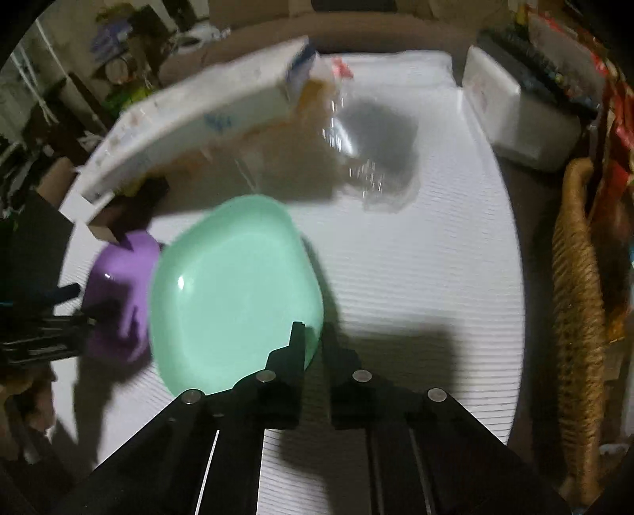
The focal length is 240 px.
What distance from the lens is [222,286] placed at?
16.2cm

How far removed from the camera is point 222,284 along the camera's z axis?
16.2 cm

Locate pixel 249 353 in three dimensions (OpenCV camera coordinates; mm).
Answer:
(-38, 56, 141)

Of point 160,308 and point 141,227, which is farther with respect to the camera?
point 141,227

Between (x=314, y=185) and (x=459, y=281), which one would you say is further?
(x=314, y=185)

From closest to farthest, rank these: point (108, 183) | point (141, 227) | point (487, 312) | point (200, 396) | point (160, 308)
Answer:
1. point (200, 396)
2. point (487, 312)
3. point (160, 308)
4. point (108, 183)
5. point (141, 227)

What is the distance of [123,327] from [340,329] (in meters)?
0.20

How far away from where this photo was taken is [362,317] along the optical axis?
0.15 metres

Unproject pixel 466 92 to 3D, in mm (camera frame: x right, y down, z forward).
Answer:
(206, -226, 213)

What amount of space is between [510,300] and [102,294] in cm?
38.4

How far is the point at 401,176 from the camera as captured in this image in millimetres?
193

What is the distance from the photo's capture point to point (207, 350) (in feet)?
0.48

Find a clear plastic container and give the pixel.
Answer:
(357,151)

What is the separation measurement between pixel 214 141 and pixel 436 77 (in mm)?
335

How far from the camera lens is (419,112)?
0.23 m

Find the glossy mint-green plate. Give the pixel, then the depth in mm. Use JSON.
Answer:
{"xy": [234, 289], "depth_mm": 159}

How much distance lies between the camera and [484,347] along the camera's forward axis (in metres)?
0.13

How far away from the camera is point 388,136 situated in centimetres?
21.5

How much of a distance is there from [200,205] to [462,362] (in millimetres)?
257
